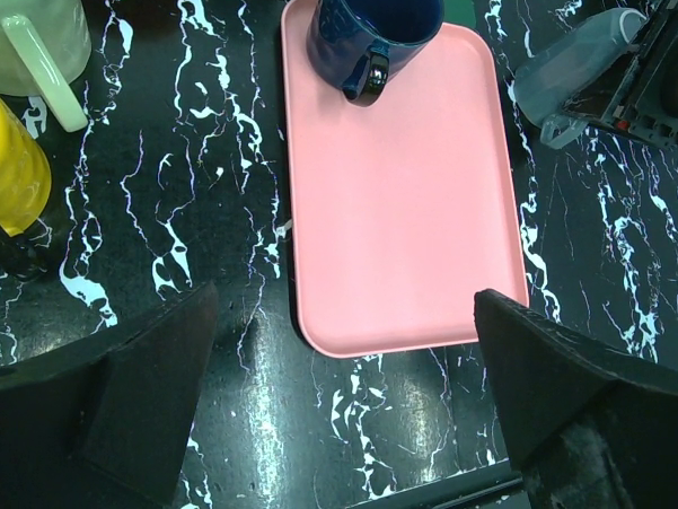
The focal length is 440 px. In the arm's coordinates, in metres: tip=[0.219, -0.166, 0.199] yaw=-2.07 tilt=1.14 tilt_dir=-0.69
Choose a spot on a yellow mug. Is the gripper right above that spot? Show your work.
Yellow mug: pixel (19, 164)
Spot straight below the gripper: (248, 322)
Gap right in the image ~ -0.137 m
Gap up in the image ~ 0.077 m
Image right, in the arm's axes = (cos(yaw), sin(yaw)) = (cos(-2.07), sin(-2.07)) = (-0.479, -0.878)
Image up, in the arm's axes = (-sin(yaw), cos(yaw)) = (0.878, -0.479)
Move = gap right * image right + gap up * image up = -0.137 * (-0.479, -0.878) + 0.077 * (0.878, -0.479) = (0.133, 0.083) m
New position = tip + move = (0.219, -0.166) + (0.133, 0.083) = (0.352, -0.083) m
Length of the move = sqrt(0.133**2 + 0.083**2) = 0.157 m
Lined up (within 0.02 m)? 0.157 >= 0.02, so no
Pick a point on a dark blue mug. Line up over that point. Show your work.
Dark blue mug: pixel (378, 15)
Spot straight below the gripper: (248, 322)
Gap right in the image ~ 0.085 m
Gap up in the image ~ 0.262 m
Image right, in the arm's axes = (cos(yaw), sin(yaw)) = (cos(-2.07), sin(-2.07)) = (-0.479, -0.878)
Image up, in the arm's axes = (-sin(yaw), cos(yaw)) = (0.878, -0.479)
Move = gap right * image right + gap up * image up = 0.085 * (-0.479, -0.878) + 0.262 * (0.878, -0.479) = (0.189, -0.200) m
New position = tip + move = (0.219, -0.166) + (0.189, -0.200) = (0.408, -0.366) m
Length of the move = sqrt(0.189**2 + (-0.200)**2) = 0.275 m
Already lined up (within 0.02 m)? 0.275 >= 0.02, so no
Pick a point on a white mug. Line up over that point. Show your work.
White mug: pixel (40, 29)
Spot straight below the gripper: (248, 322)
Gap right in the image ~ -0.137 m
Gap up in the image ~ 0.152 m
Image right, in the arm's axes = (cos(yaw), sin(yaw)) = (cos(-2.07), sin(-2.07)) = (-0.479, -0.878)
Image up, in the arm's axes = (-sin(yaw), cos(yaw)) = (0.878, -0.479)
Move = gap right * image right + gap up * image up = -0.137 * (-0.479, -0.878) + 0.152 * (0.878, -0.479) = (0.199, 0.047) m
New position = tip + move = (0.219, -0.166) + (0.199, 0.047) = (0.418, -0.119) m
Length of the move = sqrt(0.199**2 + 0.047**2) = 0.204 m
Already lined up (within 0.02 m)? 0.204 >= 0.02, so no
